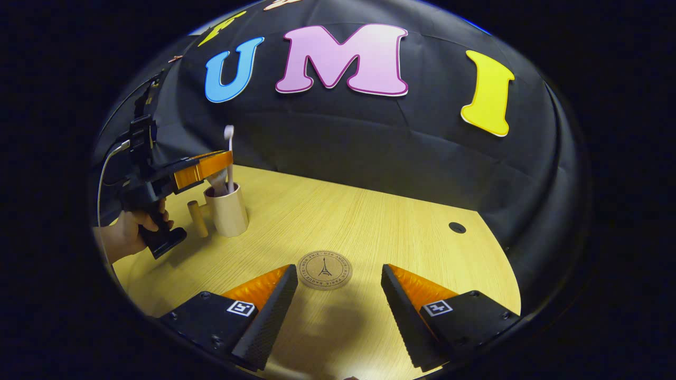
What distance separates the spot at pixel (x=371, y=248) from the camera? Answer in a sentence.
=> I'd estimate 30.6 centimetres.
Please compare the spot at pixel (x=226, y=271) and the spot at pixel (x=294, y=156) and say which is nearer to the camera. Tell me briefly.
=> The spot at pixel (x=226, y=271), by the look of it.
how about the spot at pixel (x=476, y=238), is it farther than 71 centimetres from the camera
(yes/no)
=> no
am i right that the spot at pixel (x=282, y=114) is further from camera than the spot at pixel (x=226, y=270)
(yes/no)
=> yes
